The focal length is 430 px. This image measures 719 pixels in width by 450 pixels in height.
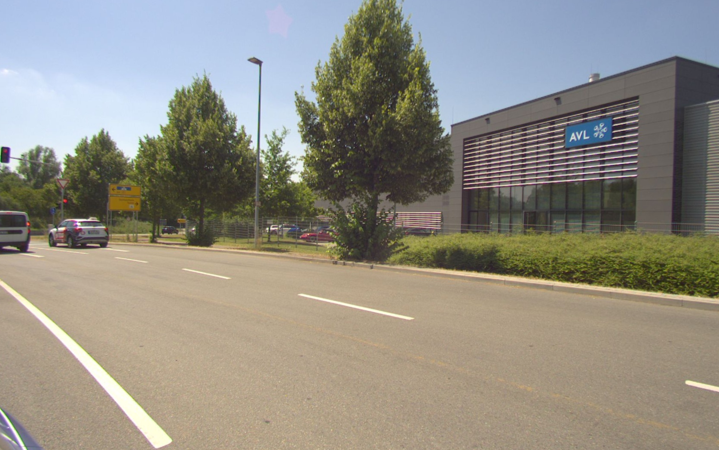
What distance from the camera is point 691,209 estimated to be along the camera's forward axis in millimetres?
23877

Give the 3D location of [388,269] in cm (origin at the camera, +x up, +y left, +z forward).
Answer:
(-114, -78, 1149)

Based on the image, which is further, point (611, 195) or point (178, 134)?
point (611, 195)

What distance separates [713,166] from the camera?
22.9 meters

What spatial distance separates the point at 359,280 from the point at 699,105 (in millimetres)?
24362

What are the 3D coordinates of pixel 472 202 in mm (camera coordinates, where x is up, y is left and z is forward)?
(2108, -11008, 41877)

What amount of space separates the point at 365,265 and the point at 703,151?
22076 millimetres

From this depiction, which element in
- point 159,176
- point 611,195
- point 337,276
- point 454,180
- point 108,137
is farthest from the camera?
point 108,137

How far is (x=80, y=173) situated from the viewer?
43.5 metres

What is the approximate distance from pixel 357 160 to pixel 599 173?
72.2ft

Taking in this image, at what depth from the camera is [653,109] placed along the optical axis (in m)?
24.8

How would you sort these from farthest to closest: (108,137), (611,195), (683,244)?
(108,137) → (611,195) → (683,244)

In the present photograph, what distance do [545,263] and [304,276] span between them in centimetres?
735

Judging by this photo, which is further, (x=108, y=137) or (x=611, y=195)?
(x=108, y=137)

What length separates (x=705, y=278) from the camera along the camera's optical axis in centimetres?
997

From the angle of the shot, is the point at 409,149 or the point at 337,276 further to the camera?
the point at 409,149

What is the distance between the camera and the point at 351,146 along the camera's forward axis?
47.5ft

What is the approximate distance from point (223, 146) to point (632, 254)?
70.3 ft

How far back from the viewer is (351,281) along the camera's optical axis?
9.51 m

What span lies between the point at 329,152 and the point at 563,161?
23299mm

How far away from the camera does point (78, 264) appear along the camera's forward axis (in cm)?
1435

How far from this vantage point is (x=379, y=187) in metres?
14.3

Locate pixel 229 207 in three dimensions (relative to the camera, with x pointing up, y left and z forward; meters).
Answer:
(1.07, 8.26, 27.08)
